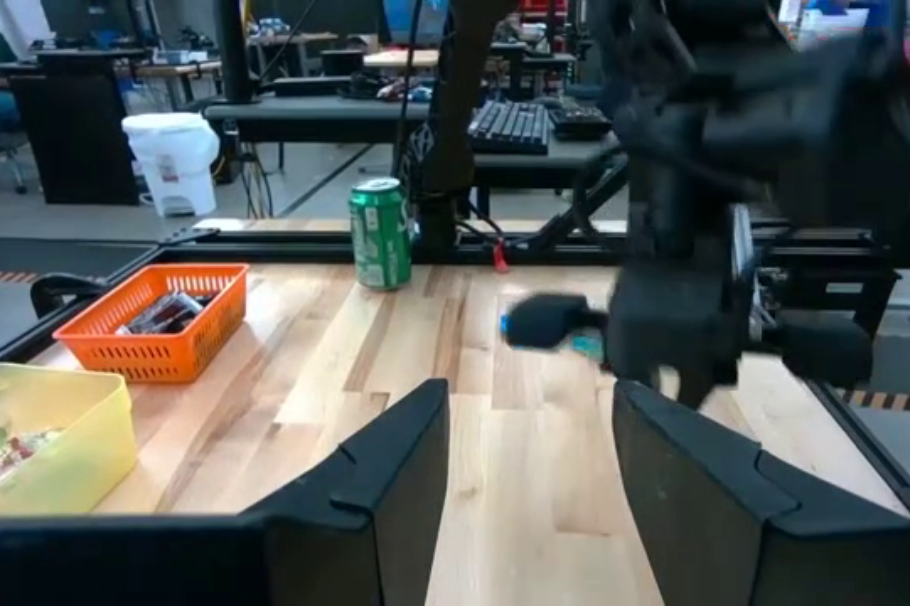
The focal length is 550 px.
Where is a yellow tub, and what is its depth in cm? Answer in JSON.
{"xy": [27, 398], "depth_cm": 39.7}
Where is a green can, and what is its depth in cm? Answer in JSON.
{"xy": [380, 236], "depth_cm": 61.5}
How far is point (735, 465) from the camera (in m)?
0.070
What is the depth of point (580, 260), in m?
0.710
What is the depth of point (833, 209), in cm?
22.0
